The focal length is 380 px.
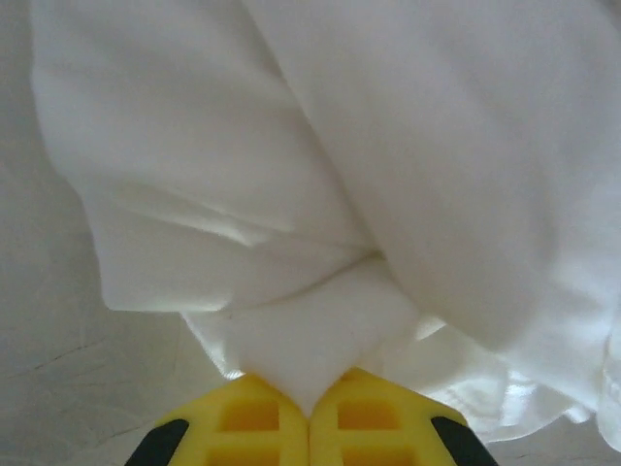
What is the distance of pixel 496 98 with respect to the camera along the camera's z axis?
8.4 centimetres

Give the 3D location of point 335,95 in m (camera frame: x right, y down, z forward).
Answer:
(0.007, -0.030, 0.082)

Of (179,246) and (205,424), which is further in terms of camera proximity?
(179,246)

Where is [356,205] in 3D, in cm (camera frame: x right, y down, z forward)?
(1.2, -0.7, 8.9)

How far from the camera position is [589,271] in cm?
9.2

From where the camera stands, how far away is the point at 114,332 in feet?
0.331

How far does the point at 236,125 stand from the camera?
8.7 cm

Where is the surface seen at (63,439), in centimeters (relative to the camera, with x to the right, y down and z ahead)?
(-6.1, 5.2, 9.5)

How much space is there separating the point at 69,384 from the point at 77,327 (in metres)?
0.014

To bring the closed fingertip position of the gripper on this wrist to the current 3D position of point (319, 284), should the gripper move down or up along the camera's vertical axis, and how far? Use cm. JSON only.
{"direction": "up", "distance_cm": 2.3}

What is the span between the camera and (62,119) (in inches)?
3.53

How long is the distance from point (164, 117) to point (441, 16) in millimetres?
65

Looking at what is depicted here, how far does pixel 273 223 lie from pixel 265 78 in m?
0.032

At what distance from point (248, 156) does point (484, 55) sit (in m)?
0.057

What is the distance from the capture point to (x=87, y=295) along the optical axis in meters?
0.099

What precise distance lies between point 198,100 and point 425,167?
0.053 metres

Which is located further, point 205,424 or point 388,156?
point 388,156

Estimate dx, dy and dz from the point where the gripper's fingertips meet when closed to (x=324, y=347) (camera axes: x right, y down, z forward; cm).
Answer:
(0.3, -1.2, -1.3)

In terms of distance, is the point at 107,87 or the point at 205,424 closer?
the point at 205,424

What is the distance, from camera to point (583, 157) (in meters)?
0.089

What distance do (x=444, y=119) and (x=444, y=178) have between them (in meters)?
0.012

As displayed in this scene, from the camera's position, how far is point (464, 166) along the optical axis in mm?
83

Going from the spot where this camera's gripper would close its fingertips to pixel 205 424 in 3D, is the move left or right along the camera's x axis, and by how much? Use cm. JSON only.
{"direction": "left", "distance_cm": 1.7}

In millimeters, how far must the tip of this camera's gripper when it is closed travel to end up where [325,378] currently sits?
19

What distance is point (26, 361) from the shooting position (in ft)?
0.304
